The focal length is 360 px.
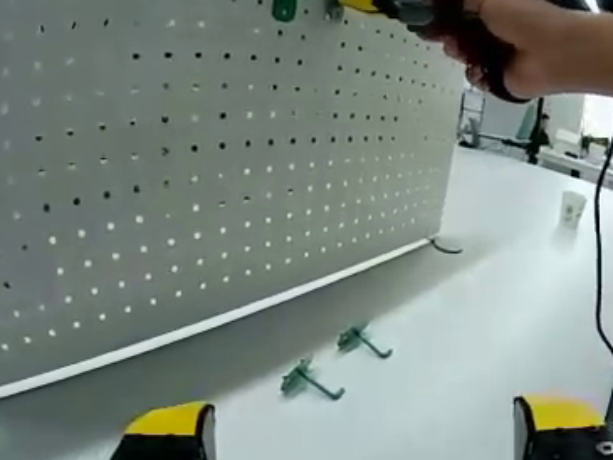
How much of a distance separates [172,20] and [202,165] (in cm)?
12.4

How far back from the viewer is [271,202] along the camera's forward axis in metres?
0.35

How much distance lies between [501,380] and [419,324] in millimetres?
113

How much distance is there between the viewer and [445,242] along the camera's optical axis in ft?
1.92

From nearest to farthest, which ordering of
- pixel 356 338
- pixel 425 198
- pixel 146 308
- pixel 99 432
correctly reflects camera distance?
pixel 99 432
pixel 146 308
pixel 356 338
pixel 425 198

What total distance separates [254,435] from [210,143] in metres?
0.23

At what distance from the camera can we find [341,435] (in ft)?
0.76

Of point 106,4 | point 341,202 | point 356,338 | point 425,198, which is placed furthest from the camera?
point 425,198

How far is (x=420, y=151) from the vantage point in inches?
18.87

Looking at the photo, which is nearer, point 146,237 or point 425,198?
point 146,237

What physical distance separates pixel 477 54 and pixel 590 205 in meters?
1.11

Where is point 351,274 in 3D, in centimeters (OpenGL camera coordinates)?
(6.0, -5.9, -46.6)

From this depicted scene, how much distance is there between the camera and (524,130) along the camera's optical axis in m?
1.90

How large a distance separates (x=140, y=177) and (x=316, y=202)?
0.19 m

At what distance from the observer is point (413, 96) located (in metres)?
0.43

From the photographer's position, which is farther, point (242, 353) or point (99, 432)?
point (242, 353)

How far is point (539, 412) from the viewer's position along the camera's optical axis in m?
0.08

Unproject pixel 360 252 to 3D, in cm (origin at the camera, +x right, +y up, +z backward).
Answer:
(7.1, -3.0, -46.7)

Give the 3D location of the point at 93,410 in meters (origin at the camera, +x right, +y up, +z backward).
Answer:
(-0.185, -0.144, -0.229)

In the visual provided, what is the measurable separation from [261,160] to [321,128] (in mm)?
76

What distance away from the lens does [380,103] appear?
395 mm

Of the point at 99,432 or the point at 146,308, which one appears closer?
the point at 99,432

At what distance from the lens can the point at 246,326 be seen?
14.06 inches
